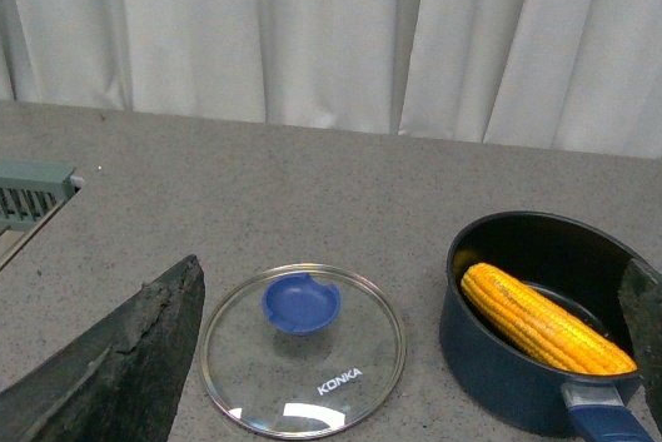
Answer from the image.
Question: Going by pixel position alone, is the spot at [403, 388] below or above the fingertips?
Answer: below

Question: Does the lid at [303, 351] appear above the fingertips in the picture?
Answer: no

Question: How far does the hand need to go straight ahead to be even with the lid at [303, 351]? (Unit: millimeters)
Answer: 209 mm

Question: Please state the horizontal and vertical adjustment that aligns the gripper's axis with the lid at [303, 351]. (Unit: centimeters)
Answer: left by 5.9 cm and down by 25.9 cm

